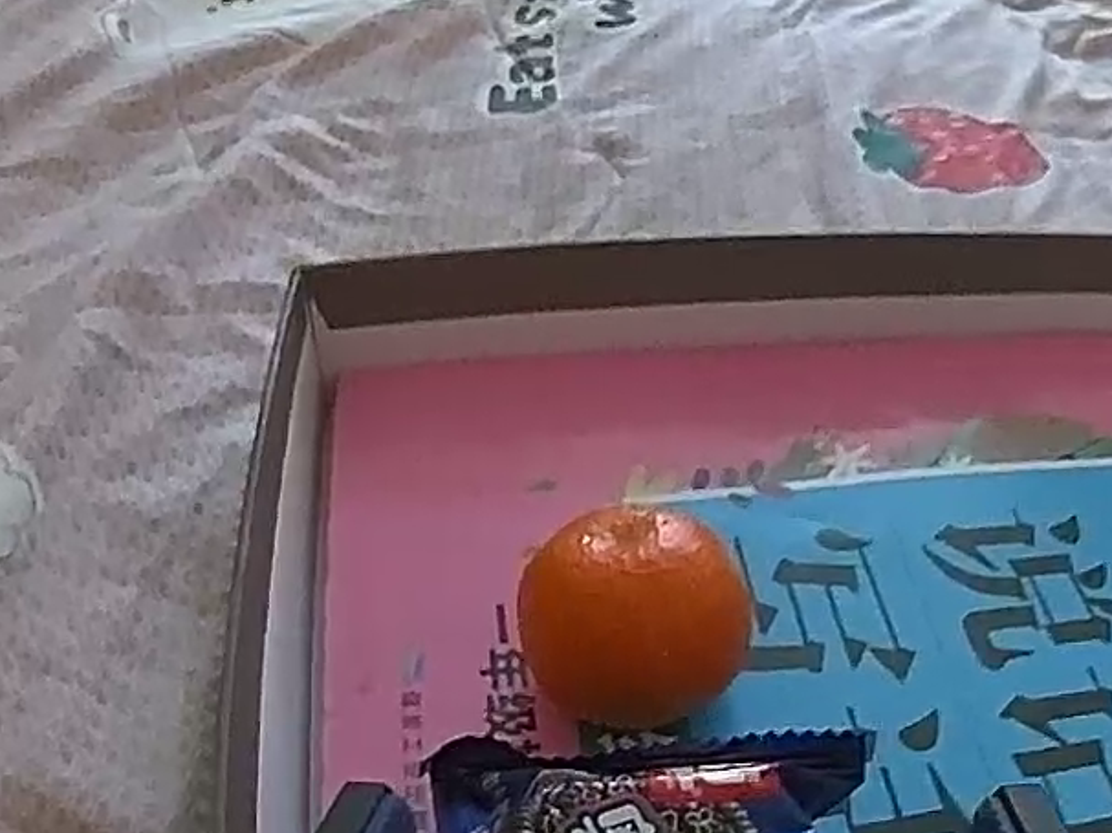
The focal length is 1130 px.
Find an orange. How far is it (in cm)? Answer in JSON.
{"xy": [634, 608], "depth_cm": 18.2}
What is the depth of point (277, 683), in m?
0.18
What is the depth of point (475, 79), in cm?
36.0
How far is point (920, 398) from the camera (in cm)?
26.8
